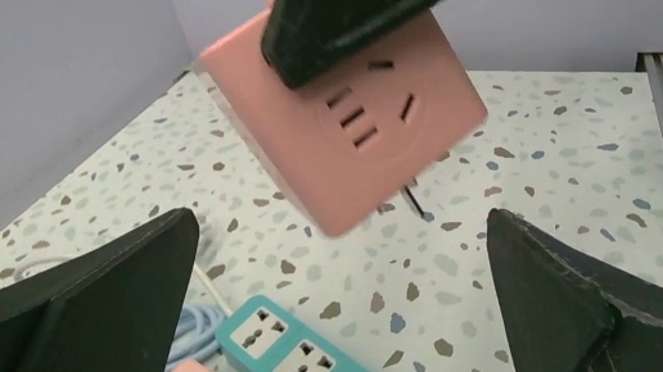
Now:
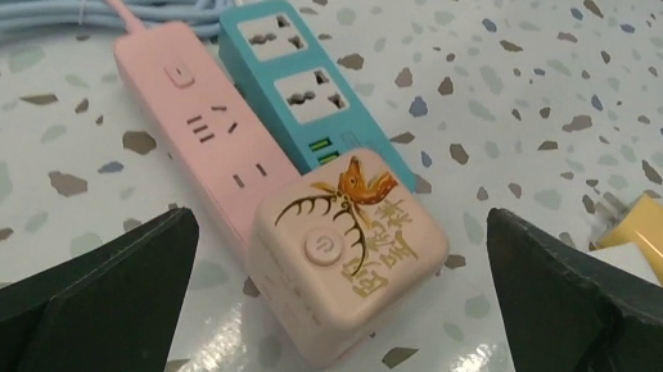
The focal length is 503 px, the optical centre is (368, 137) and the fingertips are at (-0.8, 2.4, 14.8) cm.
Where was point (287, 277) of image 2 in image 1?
out of view
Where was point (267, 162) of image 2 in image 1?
out of view
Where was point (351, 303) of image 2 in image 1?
out of view
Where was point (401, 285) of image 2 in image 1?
out of view
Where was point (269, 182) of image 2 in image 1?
out of view
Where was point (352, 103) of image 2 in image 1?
[337, 358]
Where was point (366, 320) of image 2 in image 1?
out of view
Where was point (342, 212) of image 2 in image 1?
out of view
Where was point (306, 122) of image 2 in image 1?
out of view
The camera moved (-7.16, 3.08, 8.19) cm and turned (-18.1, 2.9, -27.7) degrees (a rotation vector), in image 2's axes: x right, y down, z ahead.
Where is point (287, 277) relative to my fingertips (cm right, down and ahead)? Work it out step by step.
Same point in image 1: out of view, so can't triangulate
Depth by eye ≈ 17.2 cm
Right of the camera = (x - centre x) * depth / focal length = (287 - 368) * 17.2 / 503 = -2.8 cm
Down from the camera = (y - centre y) * depth / focal length = (277 - 137) * 17.2 / 503 = 4.8 cm
From the fingertips = (right, down, depth) - fingertips = (-2.8, 4.8, 17.2) - (-0.8, 2.4, 14.8) = (-2.0, 2.4, 2.4) cm
Between the fingers? no
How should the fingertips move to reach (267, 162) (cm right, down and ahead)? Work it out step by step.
Same point in image 1: out of view, so can't triangulate
Depth by eye ≈ 25.0 cm
Right of the camera = (x - centre x) * depth / focal length = (267 - 368) * 25.0 / 503 = -5.0 cm
Down from the camera = (y - centre y) * depth / focal length = (162 - 137) * 25.0 / 503 = 1.2 cm
From the fingertips = (right, down, depth) - fingertips = (-5.0, 1.2, 25.0) - (-0.8, 2.4, 14.8) = (-4.2, -1.2, 10.2) cm
Between the fingers? no
